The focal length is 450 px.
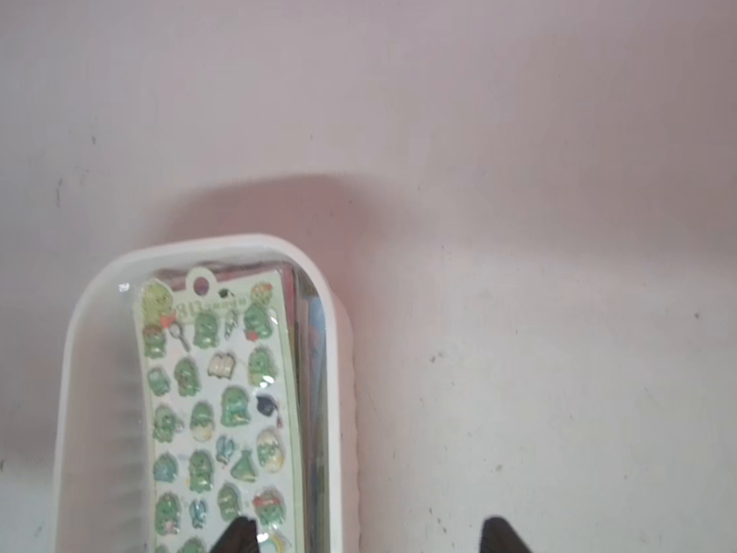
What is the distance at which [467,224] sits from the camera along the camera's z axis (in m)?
0.270

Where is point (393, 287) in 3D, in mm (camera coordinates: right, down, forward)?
(15, 7, 275)

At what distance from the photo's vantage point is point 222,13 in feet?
1.180

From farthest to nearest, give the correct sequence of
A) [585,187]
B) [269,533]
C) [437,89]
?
[437,89] > [585,187] > [269,533]

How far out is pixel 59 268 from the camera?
1.158ft

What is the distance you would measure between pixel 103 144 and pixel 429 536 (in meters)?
0.363

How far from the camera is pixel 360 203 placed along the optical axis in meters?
0.293

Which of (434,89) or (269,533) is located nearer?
(269,533)

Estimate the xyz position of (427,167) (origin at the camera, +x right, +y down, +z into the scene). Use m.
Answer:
(0.037, -0.064, 0.285)

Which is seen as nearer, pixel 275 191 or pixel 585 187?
pixel 585 187

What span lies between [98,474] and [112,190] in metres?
0.199

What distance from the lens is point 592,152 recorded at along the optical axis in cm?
25.9

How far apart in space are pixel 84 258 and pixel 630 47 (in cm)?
40.0

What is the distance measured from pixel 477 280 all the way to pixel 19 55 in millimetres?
461

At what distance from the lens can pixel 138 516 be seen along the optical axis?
0.268 metres

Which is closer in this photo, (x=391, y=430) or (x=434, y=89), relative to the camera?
(x=391, y=430)

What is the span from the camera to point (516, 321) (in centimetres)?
25.2

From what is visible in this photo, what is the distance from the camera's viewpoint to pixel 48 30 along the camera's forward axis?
41.4 centimetres

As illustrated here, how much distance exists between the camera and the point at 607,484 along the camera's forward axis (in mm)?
224

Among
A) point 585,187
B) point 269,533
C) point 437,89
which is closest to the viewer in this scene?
point 269,533

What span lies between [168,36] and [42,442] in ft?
1.015

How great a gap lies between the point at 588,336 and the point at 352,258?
0.143 m

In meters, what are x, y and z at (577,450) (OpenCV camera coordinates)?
(0.108, 0.085, 0.231)
